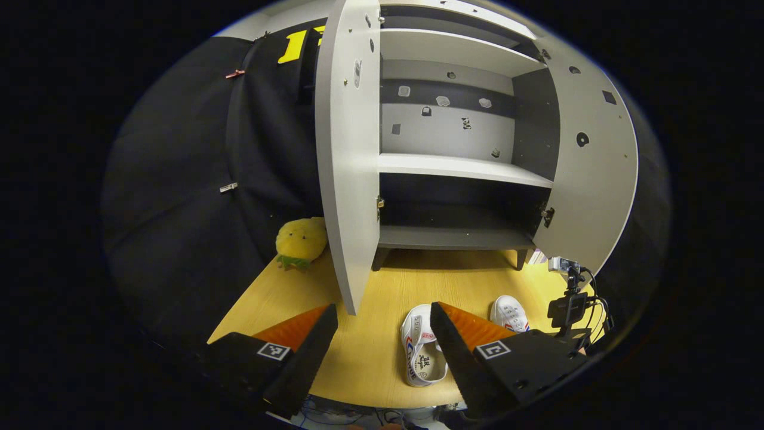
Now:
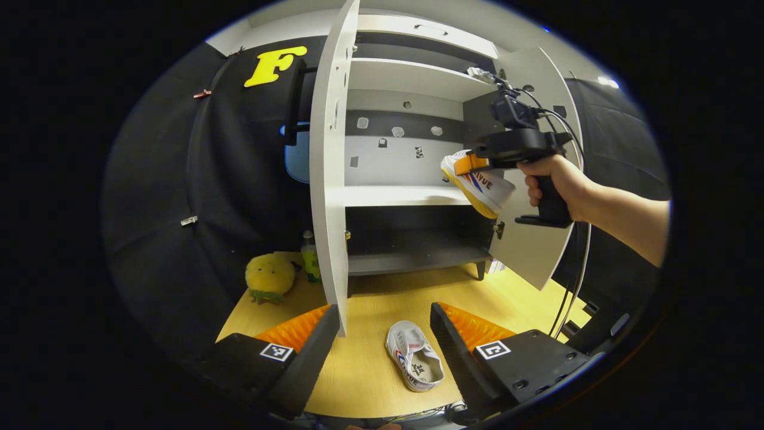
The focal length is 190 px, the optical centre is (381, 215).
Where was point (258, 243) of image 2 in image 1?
[299, 208]
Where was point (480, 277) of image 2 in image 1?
[518, 266]
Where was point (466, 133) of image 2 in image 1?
[517, 108]
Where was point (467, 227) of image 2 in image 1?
[513, 208]
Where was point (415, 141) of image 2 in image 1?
[461, 112]
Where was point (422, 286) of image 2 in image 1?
[456, 268]
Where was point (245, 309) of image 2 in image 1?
[271, 275]
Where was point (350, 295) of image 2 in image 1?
[377, 268]
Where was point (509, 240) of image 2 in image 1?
[557, 228]
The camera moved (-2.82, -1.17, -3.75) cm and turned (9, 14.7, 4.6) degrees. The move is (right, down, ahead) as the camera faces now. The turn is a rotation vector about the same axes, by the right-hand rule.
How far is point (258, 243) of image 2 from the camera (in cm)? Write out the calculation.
Same point in image 1: (299, 208)
Lens distortion: too large to triangulate
Depth by eye ≈ 76.9 cm
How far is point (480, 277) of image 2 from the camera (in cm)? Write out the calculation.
Same point in image 1: (518, 266)
Lens distortion: too large to triangulate
Depth by eye ≈ 58.3 cm
